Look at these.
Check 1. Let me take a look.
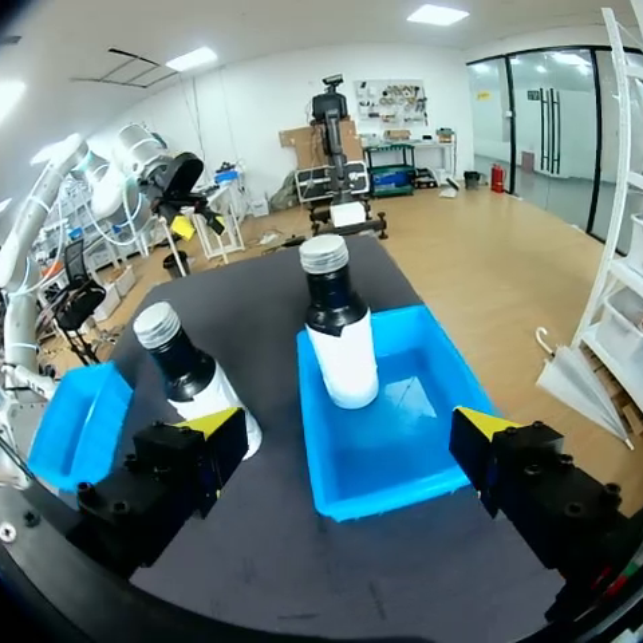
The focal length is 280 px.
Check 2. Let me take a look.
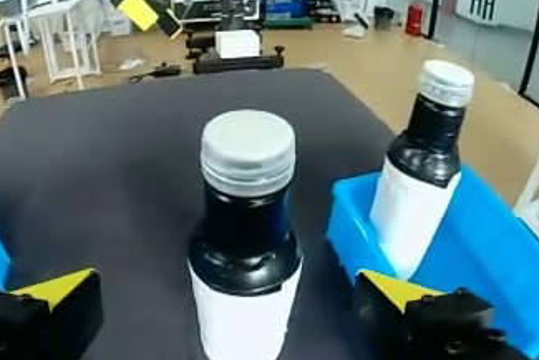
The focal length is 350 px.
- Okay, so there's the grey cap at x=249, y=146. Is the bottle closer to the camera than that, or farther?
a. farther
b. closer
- a. farther
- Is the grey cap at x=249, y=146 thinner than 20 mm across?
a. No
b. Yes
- a. No
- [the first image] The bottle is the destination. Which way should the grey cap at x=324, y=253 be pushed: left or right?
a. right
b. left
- b. left
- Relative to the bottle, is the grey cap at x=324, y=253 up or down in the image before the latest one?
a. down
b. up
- b. up
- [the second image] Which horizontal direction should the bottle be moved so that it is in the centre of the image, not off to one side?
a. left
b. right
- a. left
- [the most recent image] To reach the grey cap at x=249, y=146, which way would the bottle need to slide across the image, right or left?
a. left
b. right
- a. left
